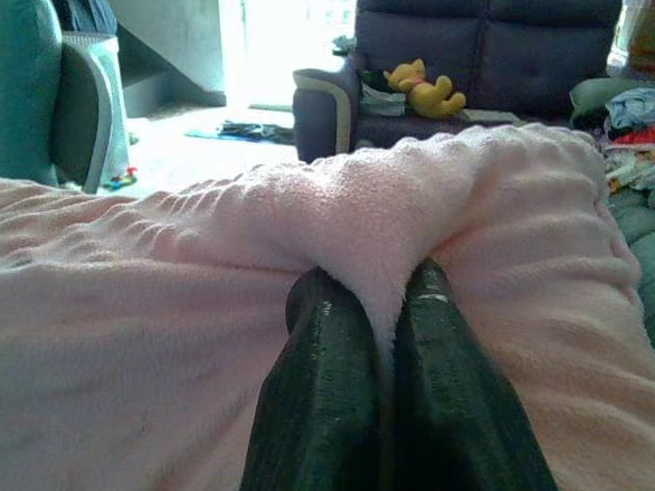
**Question:** depth of the point at x=568, y=328
A. 0.100 metres B. 0.160 metres
**Answer:** A.

**Question:** What's the depth of the point at x=383, y=189 in this frame?
A. 0.053 metres B. 0.032 metres C. 0.087 metres
**Answer:** C.

**Question:** What's the depth of the point at x=622, y=461 in this frame?
A. 0.077 metres B. 0.048 metres
**Answer:** A.

**Question:** From the camera's viewpoint, is the point at x=396, y=374 closer in than the point at x=247, y=219?
A. Yes B. No
**Answer:** A.

**Question:** how far away is the point at x=44, y=403 from the camera in this shot
A. 0.103 metres B. 0.376 metres C. 0.718 metres D. 0.197 metres
**Answer:** A.

**Question:** Please compute the straight-line distance between the point at x=396, y=374 and the point at x=532, y=267.
A. 0.064 metres B. 0.119 metres C. 0.034 metres
**Answer:** A.

**Question:** Estimate the real-world distance between the point at x=622, y=461 and the point at x=247, y=219.
A. 0.260 metres B. 0.447 metres C. 0.151 metres D. 0.088 metres
**Answer:** D.

